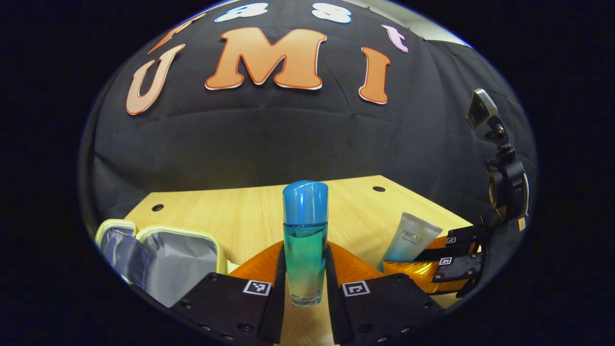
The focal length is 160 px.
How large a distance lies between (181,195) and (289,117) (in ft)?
1.79

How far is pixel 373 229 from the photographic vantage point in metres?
0.35

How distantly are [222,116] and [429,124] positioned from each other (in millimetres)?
1055

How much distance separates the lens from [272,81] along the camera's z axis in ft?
1.31

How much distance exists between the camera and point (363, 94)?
50.0 cm

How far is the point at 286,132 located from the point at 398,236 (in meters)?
0.47

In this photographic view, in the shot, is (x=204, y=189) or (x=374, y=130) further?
(x=374, y=130)

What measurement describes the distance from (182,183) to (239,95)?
437mm

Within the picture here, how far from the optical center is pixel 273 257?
0.11 metres

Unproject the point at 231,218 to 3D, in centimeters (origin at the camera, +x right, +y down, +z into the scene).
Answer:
(-21.4, 13.7, 38.2)

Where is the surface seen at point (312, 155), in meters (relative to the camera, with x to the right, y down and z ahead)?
(0.019, -0.088, 0.590)

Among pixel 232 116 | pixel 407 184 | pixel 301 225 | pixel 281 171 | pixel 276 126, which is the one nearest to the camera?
pixel 301 225

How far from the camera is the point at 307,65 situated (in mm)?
393

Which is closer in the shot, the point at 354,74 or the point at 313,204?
the point at 313,204

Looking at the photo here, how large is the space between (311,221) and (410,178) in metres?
0.94

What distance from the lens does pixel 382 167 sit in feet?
2.42

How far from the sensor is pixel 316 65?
399 millimetres

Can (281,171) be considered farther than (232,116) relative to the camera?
Yes

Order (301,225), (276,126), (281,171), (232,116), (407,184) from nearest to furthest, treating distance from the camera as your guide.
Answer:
(301,225)
(232,116)
(276,126)
(281,171)
(407,184)

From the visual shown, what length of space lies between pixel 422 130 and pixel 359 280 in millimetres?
948

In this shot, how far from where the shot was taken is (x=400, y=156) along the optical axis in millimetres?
733

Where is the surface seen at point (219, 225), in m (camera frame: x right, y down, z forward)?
(-0.238, 0.151, 0.350)

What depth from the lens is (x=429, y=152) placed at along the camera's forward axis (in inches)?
26.01
